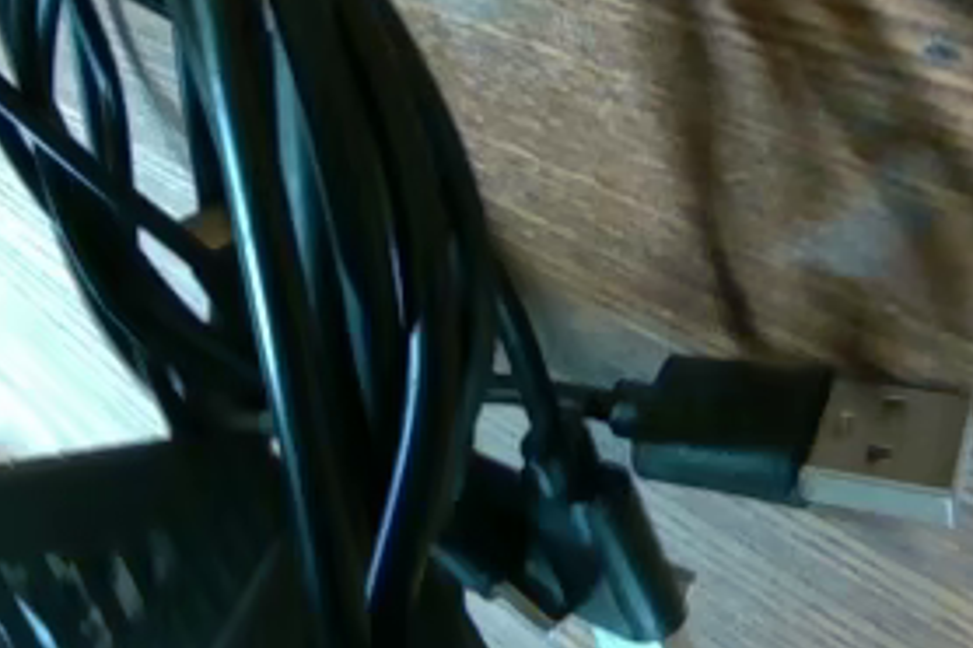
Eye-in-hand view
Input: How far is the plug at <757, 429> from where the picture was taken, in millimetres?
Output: about 109 millimetres
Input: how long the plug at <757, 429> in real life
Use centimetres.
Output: about 3.3 centimetres
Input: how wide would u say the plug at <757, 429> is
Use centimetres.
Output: about 1.3 centimetres
